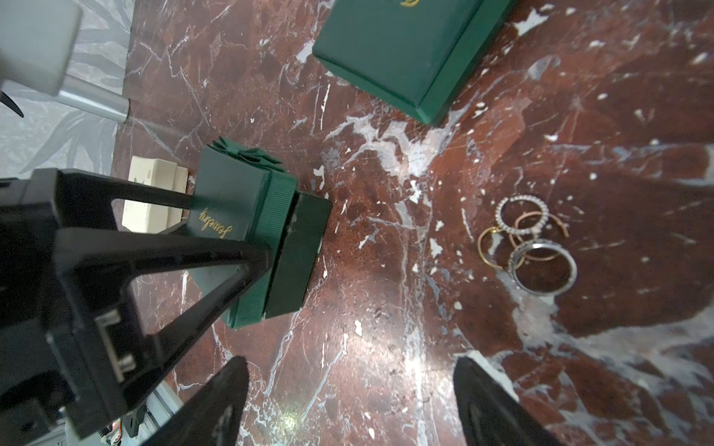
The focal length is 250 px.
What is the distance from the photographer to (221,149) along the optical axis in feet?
0.519

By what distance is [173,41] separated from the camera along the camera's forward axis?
382 millimetres

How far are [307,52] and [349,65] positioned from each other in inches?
3.83

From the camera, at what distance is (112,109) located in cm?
46.6

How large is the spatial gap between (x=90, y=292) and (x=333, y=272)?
120 mm

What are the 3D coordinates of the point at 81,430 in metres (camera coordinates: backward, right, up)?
(-0.084, -0.089, -0.064)

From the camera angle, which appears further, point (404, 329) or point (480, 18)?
point (404, 329)

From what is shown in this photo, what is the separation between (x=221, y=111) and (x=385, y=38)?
0.228 meters

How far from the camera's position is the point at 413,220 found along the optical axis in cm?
14.5

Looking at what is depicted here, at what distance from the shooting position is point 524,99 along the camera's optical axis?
119mm

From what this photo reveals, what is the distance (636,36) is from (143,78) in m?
0.620

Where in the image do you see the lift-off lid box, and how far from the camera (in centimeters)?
(301,250), 16.8 centimeters

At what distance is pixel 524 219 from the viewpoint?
11.5cm

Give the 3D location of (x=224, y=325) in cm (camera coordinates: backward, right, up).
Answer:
(-24.3, -12.1, -9.2)

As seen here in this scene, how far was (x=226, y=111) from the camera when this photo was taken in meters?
0.275

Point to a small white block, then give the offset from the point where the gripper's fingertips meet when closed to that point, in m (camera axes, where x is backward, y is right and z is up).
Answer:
(153, 175), offset (-0.186, -0.220, 0.102)

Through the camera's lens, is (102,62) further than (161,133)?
Yes

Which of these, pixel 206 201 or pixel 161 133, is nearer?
pixel 206 201

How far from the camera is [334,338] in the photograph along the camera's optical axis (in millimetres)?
169
